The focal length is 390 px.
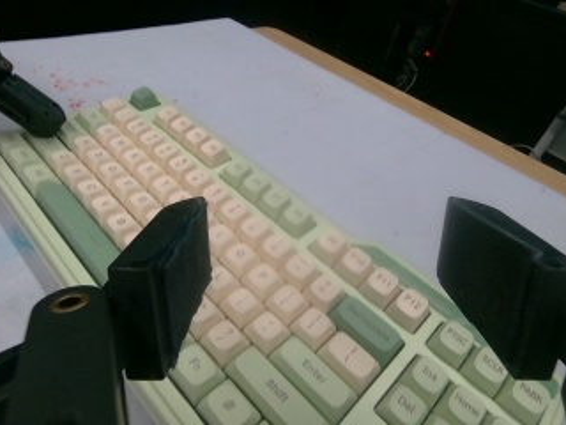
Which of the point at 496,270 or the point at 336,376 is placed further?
the point at 336,376

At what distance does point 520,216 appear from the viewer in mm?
341

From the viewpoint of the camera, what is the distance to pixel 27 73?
0.387 m

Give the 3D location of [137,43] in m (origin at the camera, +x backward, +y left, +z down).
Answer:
(-0.483, 0.182, -0.211)

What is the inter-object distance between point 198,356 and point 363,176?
23.0 centimetres

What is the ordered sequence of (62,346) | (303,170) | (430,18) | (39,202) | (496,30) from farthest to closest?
1. (430,18)
2. (496,30)
3. (303,170)
4. (39,202)
5. (62,346)

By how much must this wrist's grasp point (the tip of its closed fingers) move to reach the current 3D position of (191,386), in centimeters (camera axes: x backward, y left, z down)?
(-5.2, 5.1, 6.8)

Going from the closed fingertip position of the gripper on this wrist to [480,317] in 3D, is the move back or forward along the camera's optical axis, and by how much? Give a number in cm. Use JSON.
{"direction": "back", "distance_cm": 2.8}

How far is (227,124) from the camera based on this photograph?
1.239 ft

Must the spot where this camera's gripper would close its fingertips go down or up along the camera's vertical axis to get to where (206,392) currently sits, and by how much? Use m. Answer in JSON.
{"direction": "down", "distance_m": 0.070}

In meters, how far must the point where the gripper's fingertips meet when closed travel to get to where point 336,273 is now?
0.112

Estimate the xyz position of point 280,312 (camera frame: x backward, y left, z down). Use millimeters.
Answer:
(-195, 1, 51)

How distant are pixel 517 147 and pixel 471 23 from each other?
568 mm

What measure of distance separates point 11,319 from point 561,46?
1.714 metres

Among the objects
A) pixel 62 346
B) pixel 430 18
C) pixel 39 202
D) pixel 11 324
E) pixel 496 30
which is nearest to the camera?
pixel 62 346

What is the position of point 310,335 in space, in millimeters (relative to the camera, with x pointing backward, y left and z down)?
(-187, -14, 60)

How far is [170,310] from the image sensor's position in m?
0.070

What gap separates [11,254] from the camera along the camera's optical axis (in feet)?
0.758

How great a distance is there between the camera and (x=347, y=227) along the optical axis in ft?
0.968

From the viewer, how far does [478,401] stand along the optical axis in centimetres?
16.9

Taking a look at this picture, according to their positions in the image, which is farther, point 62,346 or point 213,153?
point 213,153

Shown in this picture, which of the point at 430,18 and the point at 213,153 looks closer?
the point at 213,153

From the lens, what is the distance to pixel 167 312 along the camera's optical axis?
0.070 metres

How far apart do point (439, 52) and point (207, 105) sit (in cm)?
170.4

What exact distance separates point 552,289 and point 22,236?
0.894 feet

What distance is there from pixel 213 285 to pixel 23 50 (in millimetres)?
395

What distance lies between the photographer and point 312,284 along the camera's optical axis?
0.205m
